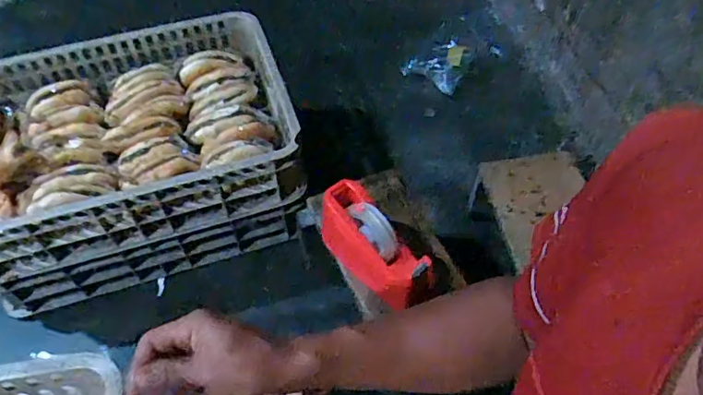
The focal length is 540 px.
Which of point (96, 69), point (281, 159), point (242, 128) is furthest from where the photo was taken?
point (96, 69)

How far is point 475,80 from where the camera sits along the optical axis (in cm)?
128.8

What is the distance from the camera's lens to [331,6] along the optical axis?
4.318ft

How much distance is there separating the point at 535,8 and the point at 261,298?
36.09 inches

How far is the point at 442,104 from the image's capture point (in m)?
1.337

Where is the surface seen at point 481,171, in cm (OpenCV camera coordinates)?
(24.2, -4.9, 101.0)

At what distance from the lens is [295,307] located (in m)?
1.029

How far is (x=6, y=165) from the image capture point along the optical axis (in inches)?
37.47

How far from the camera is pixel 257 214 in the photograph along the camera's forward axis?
0.997 m

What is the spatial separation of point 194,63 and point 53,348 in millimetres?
606

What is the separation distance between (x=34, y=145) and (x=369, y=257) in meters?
0.685

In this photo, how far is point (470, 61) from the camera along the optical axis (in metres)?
1.274

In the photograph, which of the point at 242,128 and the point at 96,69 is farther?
the point at 96,69

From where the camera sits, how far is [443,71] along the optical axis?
129.5 centimetres

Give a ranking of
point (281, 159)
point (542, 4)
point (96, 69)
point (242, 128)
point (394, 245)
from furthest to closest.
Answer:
point (542, 4), point (96, 69), point (242, 128), point (281, 159), point (394, 245)

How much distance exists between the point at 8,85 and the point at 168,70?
1.019 feet

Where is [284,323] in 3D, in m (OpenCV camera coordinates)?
(-0.125, 0.236, 1.013)

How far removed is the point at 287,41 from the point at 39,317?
799mm

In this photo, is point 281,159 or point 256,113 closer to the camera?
point 281,159

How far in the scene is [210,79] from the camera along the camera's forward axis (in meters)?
1.085

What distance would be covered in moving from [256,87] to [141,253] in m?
0.389

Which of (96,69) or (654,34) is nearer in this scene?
(654,34)

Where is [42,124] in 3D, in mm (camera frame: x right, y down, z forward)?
(-585, -139, 1026)
